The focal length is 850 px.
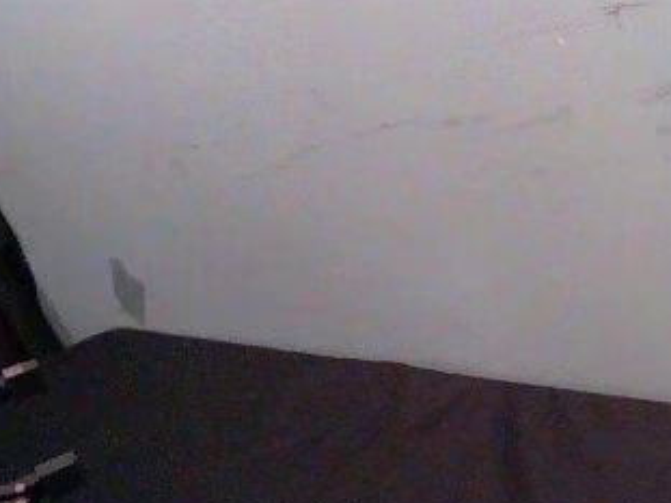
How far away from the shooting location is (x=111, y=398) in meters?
0.763

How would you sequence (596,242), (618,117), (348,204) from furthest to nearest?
(348,204), (596,242), (618,117)

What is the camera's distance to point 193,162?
694 millimetres

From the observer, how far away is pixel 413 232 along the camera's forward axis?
1.815 ft

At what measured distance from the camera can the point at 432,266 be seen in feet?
1.817

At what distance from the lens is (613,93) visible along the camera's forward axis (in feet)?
1.335

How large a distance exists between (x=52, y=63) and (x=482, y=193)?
442 mm

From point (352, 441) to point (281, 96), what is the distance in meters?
0.231

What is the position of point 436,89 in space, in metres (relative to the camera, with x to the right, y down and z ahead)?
(0.058, -0.091, 0.484)

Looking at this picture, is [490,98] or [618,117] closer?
[618,117]

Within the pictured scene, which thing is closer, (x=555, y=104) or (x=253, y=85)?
(x=555, y=104)

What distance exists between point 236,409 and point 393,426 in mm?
157

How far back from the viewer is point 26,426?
30.56 inches

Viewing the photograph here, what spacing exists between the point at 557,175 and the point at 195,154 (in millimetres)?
326

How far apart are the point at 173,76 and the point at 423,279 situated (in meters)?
0.246

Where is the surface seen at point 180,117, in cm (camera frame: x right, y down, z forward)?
(-11.5, -10.0, 67.6)

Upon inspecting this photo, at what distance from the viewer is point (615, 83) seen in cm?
40.4

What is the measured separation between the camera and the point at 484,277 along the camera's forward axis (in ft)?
1.724

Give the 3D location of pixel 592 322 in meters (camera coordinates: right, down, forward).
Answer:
(0.149, 0.041, 0.480)

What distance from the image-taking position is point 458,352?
577 mm

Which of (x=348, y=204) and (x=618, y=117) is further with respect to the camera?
(x=348, y=204)

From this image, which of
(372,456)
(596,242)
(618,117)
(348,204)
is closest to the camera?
(618,117)

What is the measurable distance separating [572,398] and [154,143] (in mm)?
405
